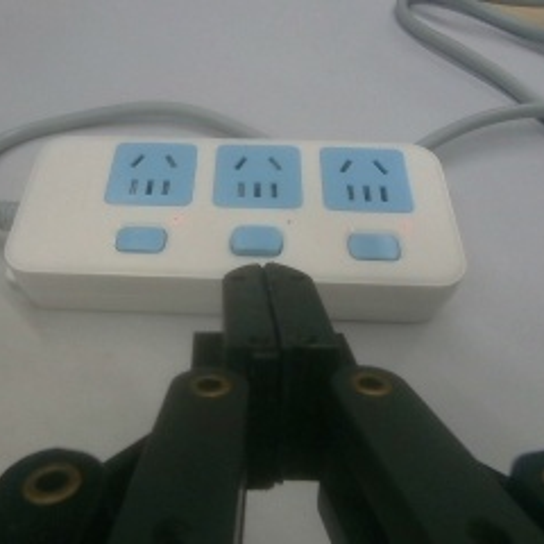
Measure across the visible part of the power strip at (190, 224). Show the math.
Actual size: about 16.5 cm
Edge pixels: (15, 218), (457, 235)
Size in pixels = sqrt((457 - 15)^2 + (235 - 218)^2) = 442 px
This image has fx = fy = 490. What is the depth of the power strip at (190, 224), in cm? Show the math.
Depth = focal length * actual size / size in pixels = 490 * 16.5 / 442 = 18.3 cm
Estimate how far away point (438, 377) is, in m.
0.180
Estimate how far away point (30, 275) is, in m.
0.178
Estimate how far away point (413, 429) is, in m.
0.062
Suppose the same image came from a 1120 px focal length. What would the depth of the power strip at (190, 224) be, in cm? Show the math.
Depth = focal length * actual size / size in pixels = 1120 * 16.5 / 442 = 41.8 cm
